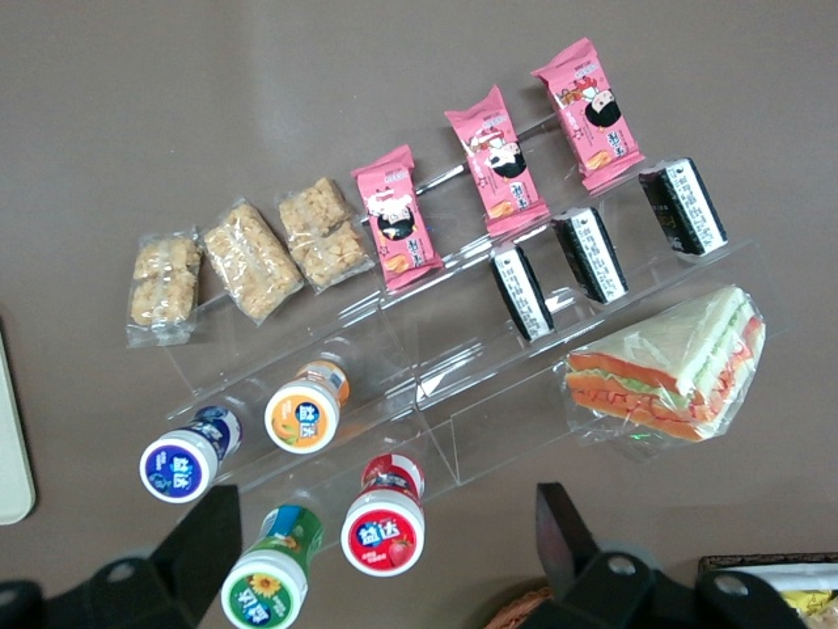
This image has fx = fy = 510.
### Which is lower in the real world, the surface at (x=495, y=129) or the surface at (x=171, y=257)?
surface at (x=171, y=257)

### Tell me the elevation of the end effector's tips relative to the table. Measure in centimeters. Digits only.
39.4

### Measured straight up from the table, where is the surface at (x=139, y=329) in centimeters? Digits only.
4.8

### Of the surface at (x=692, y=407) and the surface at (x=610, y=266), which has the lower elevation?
surface at (x=610, y=266)

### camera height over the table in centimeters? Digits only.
53.9

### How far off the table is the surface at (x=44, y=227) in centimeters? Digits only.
0.0

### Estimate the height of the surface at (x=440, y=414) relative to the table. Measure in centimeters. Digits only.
0.0

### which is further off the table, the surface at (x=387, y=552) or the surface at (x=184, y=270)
surface at (x=387, y=552)

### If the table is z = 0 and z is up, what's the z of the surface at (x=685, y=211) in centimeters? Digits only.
14.6

